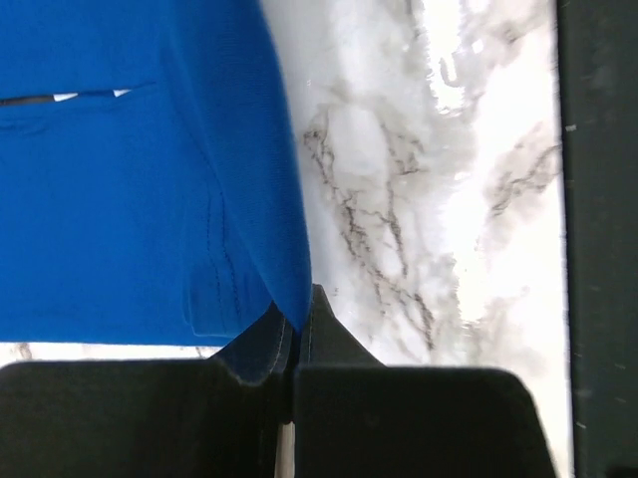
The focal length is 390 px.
The point at 433,109 is how far from the camera in cm?
The camera is 18.4 centimeters from the point at 433,109.

More than 9 centimeters between the camera and the point at 72,209? True or false?
True.

What's the range from the camera to the point at 596,445 in cm?
Roughly 19.8 centimeters.

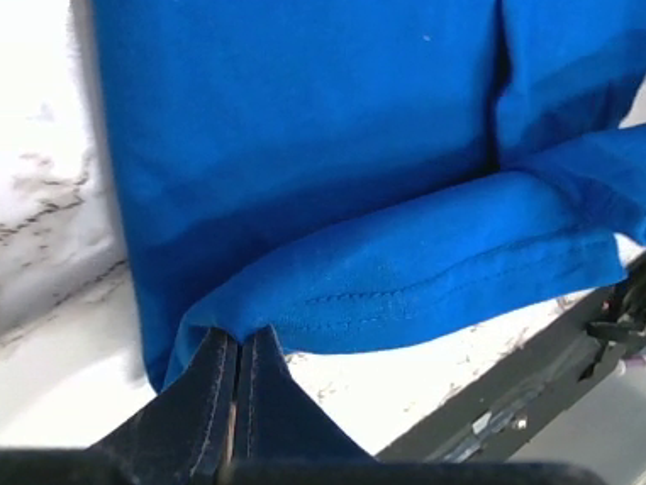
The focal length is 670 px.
The point at 141,462 is how far from the camera in cm?
The camera is 7.3 centimeters from the point at 141,462.

More than 3 centimeters between the camera and the point at 148,468? True or false?
True.

What's the range from the camera to the point at 333,80 in cm?
Roughly 17.2 centimeters.

